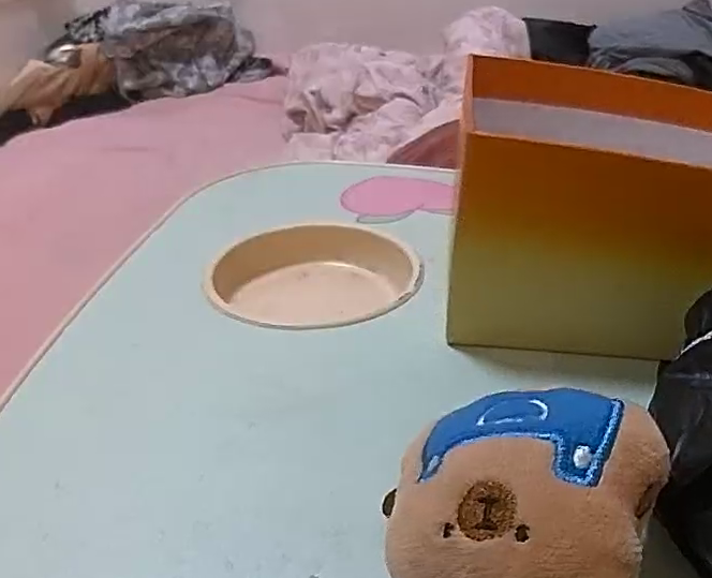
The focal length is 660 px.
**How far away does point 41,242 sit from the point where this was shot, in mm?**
742

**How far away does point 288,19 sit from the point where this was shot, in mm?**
1401

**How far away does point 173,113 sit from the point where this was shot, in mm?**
1229

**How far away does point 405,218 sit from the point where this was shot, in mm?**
283

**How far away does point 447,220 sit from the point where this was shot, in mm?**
283

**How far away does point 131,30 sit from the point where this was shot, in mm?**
1258

